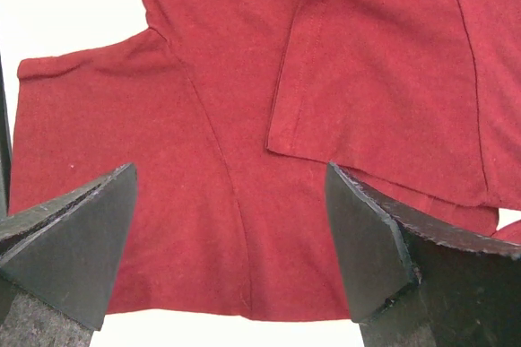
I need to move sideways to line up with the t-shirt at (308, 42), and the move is six centimetres right.
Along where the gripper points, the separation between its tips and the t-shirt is fourteen centimetres.
